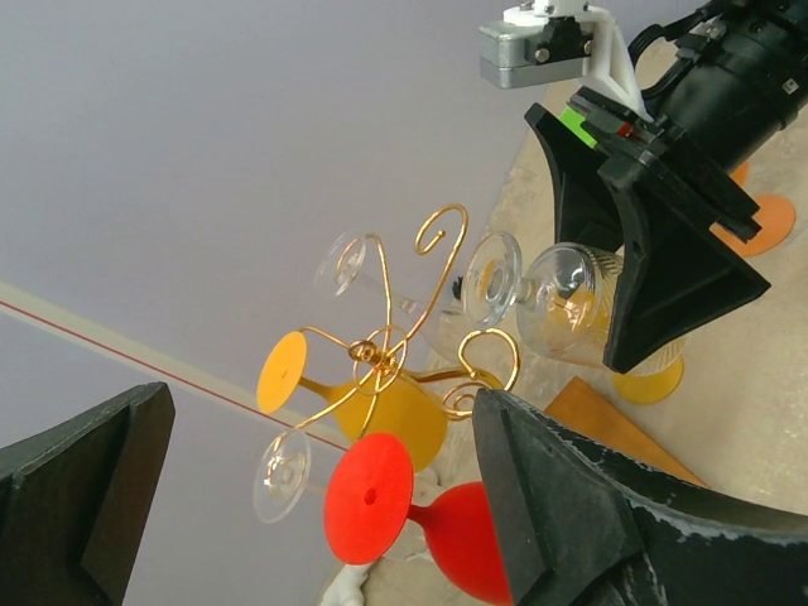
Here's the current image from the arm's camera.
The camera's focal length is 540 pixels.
[request] Looking at this frame, should the TCP go left to align with the red goblet? (yes/no)
[reply] no
[request] remaining fingertip advance to the red goblet? (in millimetres)
[reply] 38
